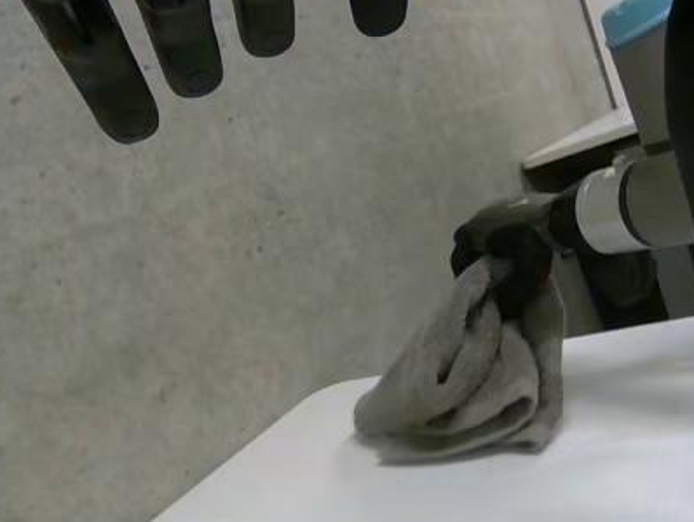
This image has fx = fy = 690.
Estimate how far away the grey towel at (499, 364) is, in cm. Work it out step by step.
Real size ≈ 18.5 cm
Edge pixels: (423, 459), (557, 293)
Size in the image = √((557 - 423)² + (459 - 293)²) = 213 px
Depth = focal length · real size / size in the image = 690 · 18.5 / 213 = 59.9 cm
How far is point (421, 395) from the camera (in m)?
0.57
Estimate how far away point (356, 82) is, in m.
1.20
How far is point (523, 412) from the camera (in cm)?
54.7
